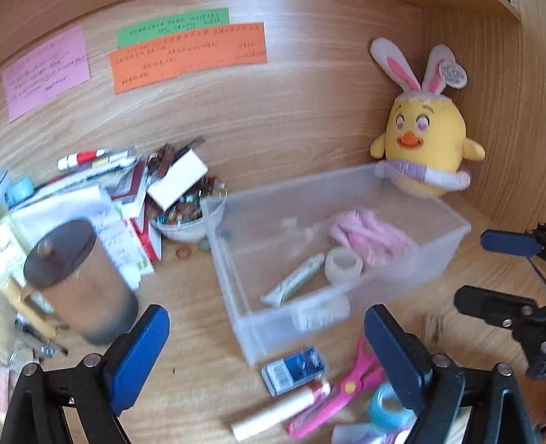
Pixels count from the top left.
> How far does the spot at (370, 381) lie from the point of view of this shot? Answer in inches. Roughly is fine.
~7 inches
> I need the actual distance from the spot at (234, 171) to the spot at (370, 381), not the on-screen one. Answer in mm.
~329 millimetres
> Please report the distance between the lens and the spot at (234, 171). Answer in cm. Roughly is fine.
~38 centimetres
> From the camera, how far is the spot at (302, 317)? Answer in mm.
~176 millimetres
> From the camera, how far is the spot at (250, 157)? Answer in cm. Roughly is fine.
~38 centimetres
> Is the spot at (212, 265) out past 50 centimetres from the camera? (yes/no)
No
